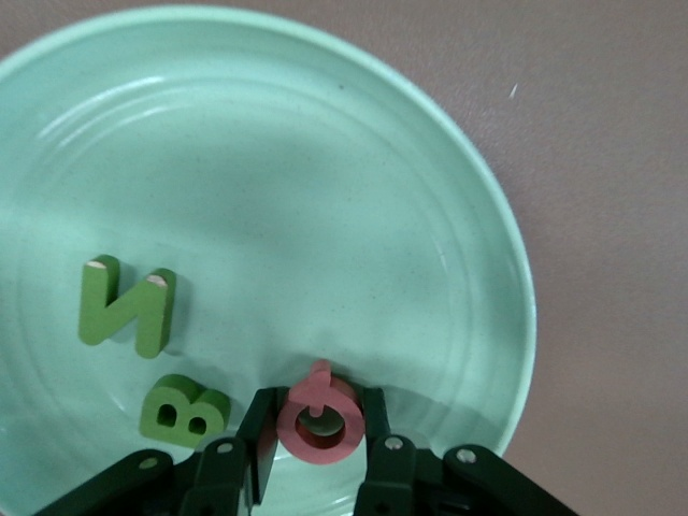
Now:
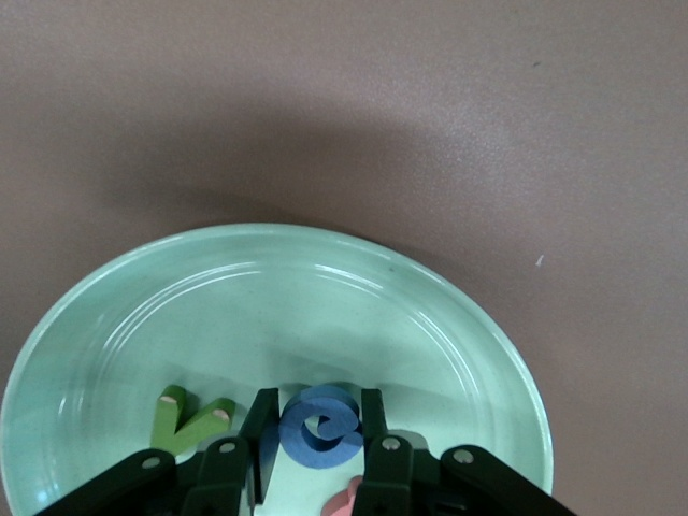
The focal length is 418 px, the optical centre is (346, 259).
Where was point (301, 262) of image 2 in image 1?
[242, 90]
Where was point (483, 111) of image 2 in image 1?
out of view
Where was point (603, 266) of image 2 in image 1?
[584, 101]
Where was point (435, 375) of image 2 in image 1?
[400, 233]
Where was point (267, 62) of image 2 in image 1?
out of view
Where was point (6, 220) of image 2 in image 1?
out of view
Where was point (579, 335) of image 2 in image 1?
[561, 187]
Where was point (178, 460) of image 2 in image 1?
[113, 343]
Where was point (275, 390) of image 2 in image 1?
on the gripper
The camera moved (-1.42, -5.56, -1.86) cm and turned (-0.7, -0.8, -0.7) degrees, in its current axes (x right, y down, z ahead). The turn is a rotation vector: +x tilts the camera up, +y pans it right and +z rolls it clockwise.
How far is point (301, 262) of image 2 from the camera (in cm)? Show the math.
In image 1: (242, 90)
Lens distortion: small
With the camera's turn undone = (242, 90) rotated by (0.7, 0.8, 0.7) degrees = (250, 83)
Parallax in y = 83 - 262 = -179 px
Pixels from centre = 83 - 259 = -176 px
Depth = (focal length · move down - pixels from centre · move ahead) / parallax = (418 · (-5.56) - (-176) · (-1.86)) / (-179) = (-2324.08 - 327.36) / (-179) = -2651.44 / (-179) = 14.8 cm
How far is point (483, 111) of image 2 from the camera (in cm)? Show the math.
In image 1: out of view, so can't triangulate
Depth ≈ 14.1 cm
